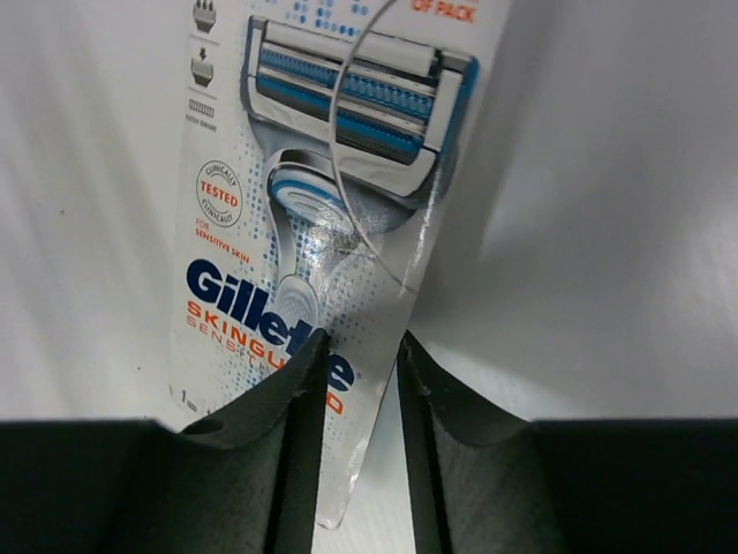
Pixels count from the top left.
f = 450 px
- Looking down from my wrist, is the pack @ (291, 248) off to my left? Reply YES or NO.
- YES
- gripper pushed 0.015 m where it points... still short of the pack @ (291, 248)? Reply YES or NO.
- YES
